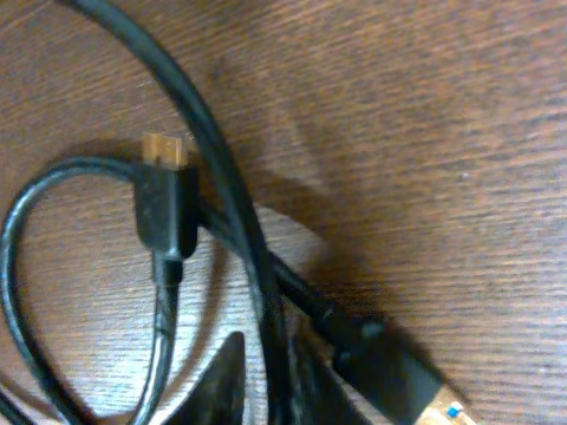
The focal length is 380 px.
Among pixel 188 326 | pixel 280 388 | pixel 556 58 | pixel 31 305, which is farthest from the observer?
pixel 31 305

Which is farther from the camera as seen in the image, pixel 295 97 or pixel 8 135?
pixel 8 135

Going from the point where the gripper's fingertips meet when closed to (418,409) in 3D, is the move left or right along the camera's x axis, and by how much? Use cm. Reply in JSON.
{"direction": "right", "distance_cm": 3.3}

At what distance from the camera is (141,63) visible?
95mm

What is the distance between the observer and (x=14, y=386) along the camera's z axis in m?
0.15

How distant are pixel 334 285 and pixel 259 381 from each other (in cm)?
3.7

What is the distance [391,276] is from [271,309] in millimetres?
27

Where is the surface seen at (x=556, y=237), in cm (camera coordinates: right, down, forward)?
(5.0, 0.5, 7.1)

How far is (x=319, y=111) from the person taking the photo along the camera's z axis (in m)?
0.08

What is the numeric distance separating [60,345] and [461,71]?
0.15 m

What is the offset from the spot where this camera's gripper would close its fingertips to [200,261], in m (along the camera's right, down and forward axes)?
(-0.019, -0.021, 0.008)

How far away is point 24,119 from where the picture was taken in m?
0.12

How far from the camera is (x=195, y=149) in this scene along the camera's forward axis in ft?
0.31

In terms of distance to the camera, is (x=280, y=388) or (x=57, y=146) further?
(x=57, y=146)

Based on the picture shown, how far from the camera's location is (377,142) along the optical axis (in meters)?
0.08

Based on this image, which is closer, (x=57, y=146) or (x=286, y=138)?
(x=286, y=138)

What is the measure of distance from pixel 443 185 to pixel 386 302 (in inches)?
1.13

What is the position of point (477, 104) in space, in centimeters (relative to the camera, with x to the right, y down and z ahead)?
(3.6, -2.0, 7.1)

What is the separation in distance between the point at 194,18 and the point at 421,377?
9.5 cm

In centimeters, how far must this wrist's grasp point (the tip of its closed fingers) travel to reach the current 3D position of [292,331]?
0.7

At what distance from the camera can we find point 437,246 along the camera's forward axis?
0.08 metres

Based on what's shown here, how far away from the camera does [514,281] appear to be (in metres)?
0.08

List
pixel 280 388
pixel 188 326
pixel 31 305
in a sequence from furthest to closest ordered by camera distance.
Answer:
pixel 31 305 → pixel 188 326 → pixel 280 388

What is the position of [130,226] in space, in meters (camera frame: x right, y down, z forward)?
(-0.044, 0.004, 0.109)

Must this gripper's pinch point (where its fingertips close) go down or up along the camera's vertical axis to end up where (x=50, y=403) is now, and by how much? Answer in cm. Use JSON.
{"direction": "down", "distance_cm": 4.0}

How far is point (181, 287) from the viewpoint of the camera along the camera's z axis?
0.11 meters
